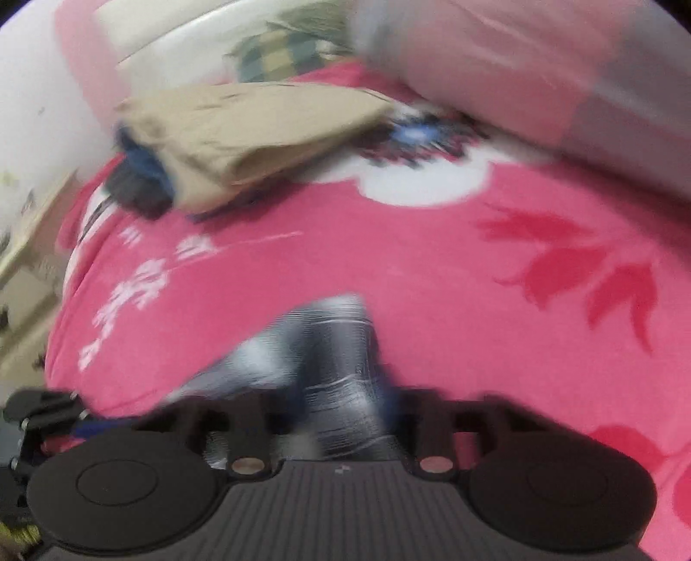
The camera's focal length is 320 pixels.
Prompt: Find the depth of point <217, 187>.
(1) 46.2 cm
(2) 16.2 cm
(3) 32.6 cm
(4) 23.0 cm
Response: 4

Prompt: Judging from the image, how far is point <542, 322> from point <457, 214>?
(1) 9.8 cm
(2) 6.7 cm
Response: 1

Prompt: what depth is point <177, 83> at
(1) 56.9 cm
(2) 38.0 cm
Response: 1

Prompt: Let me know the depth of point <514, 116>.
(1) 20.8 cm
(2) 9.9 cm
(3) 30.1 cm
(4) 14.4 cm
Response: 1

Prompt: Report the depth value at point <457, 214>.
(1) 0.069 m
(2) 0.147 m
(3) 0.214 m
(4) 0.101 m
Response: 3

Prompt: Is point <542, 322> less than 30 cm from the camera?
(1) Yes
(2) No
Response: 1

